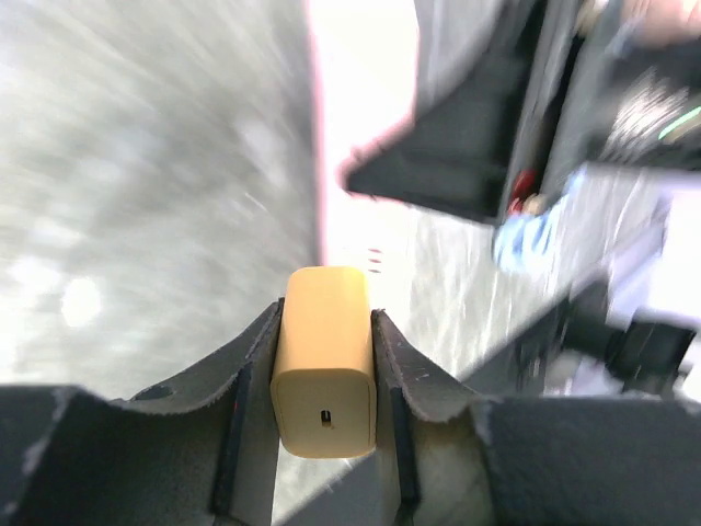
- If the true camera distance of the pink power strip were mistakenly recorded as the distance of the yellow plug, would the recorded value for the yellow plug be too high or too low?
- Too high
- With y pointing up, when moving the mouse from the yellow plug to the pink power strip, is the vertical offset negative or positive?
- Positive
